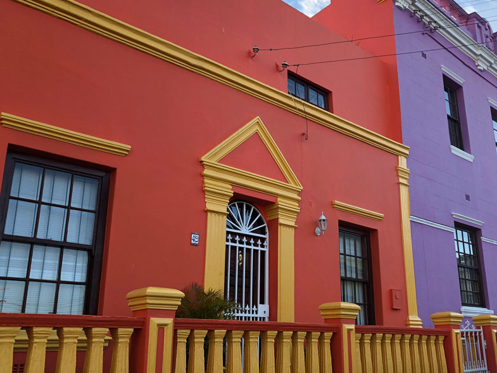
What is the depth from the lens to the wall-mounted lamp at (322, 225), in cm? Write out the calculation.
Opposite edges: (324, 214), (318, 236)
Actual size across the line of sight ≈ 37.7 cm
Size in the image = √((324 - 318)² + (236 - 214)²) = 23 px
Focal length ≈ 540 px
Depth = focal length × actual size / size in the image = 540 × 37.7 / 23 = 885.1 cm
